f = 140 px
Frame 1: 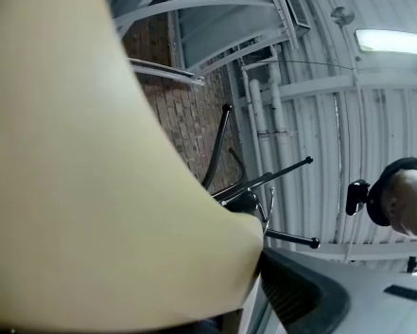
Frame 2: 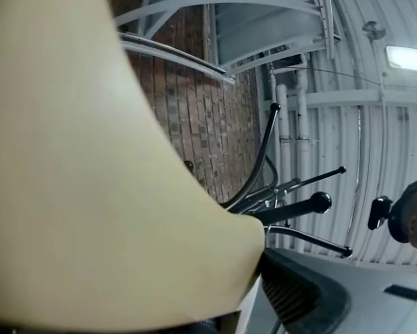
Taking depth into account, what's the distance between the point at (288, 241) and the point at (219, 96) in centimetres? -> 151.4 cm
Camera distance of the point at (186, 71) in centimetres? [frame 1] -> 75.8 cm
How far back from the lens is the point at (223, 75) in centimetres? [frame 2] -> 78.0 cm
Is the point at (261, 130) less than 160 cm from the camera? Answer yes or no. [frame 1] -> yes
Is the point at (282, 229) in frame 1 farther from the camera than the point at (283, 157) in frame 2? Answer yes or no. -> yes
